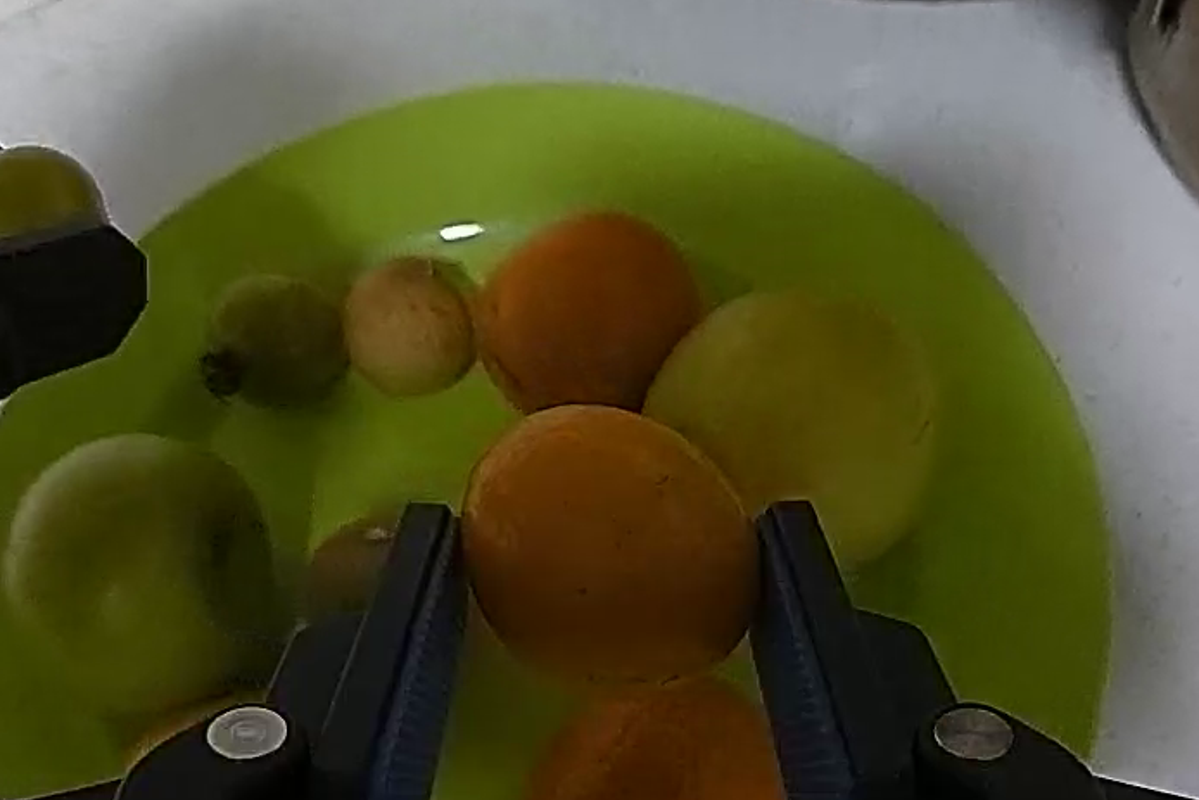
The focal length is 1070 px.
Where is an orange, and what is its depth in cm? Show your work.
Pixel: (605, 534)
Edges: (463, 546), (754, 546)
Apparent size = 754 - 463 = 291 px
Actual size ~ 3.1 cm
Distance from the camera = focal length * actual size / apparent size = 1070 * 3.1 / 291 = 11.4 cm
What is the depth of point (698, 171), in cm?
23.3
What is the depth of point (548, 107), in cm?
24.5
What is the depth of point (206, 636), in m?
0.154
